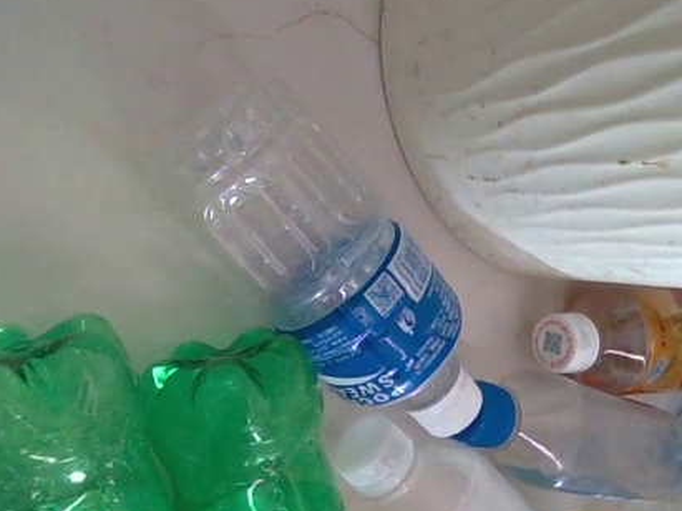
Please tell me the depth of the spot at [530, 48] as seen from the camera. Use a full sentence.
Seen from the camera, the spot at [530, 48] lies at a depth of 23.3 cm.

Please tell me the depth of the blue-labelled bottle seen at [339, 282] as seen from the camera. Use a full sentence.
Seen from the camera, the blue-labelled bottle seen at [339, 282] lies at a depth of 22.8 cm.

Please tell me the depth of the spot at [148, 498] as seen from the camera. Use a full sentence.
Seen from the camera, the spot at [148, 498] lies at a depth of 19.3 cm.

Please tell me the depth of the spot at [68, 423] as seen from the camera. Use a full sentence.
Seen from the camera, the spot at [68, 423] lies at a depth of 17.4 cm.

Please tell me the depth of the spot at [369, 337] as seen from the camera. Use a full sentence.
Seen from the camera, the spot at [369, 337] lies at a depth of 23.2 cm.

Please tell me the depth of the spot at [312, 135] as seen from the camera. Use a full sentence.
Seen from the camera, the spot at [312, 135] lies at a depth of 28.3 cm.

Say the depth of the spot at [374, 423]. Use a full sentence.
Along the camera's viewing axis, the spot at [374, 423] is 26.4 cm out.

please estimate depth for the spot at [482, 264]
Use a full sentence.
As far as I can tell, the spot at [482, 264] is 33.9 cm from the camera.

